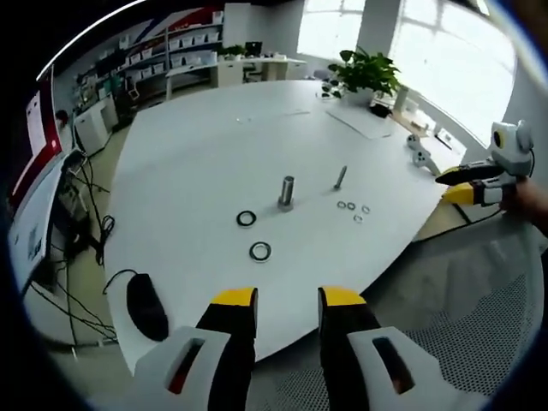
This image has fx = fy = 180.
Depth-wise, which is further back, the surface at column 354, row 104 or the surface at column 288, row 311? Format: JSON
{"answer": "surface at column 354, row 104"}
If you measured straight from the surface at column 186, row 78 to the surface at column 231, row 200 with a ruler, what would you get (mm)? Format: JSON
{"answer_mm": 5241}
The surface at column 360, row 107 or the surface at column 186, row 78: which one is farther away from the camera? Format: JSON
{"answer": "surface at column 186, row 78"}
How far into the scene is the surface at column 244, row 291, counting from the camera (mm)? Format: JSON
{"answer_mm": 97}
The surface at column 231, row 200 closer than 700 millimetres to the lens? Format: JSON
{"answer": true}
In this photo, does the surface at column 322, row 161 lie less than 200 millimetres from the point the shot was taken from? Format: JSON
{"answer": false}
